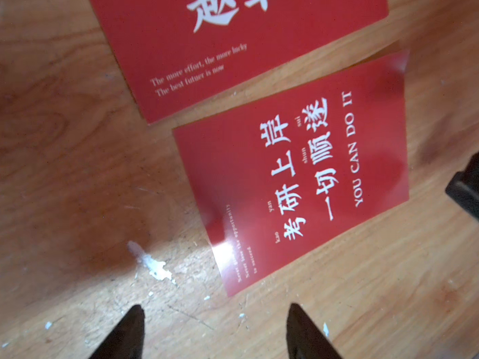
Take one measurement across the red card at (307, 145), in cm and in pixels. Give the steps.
Actual size ~ 9.5 cm
Edge pixels: (289, 90), (338, 234)
Size in the image = sqrt((338 - 289)**2 + (234 - 90)**2) = 152 px
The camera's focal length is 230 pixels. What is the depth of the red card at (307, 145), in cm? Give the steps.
Distance from the camera = focal length * actual size / size in the image = 230 * 9.5 / 152 = 14.4 cm
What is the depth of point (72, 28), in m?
0.085
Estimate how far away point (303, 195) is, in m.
0.138
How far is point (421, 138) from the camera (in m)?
0.164
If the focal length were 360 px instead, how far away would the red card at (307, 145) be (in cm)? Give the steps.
Distance from the camera = focal length * actual size / size in the image = 360 * 9.5 / 152 = 22.5 cm
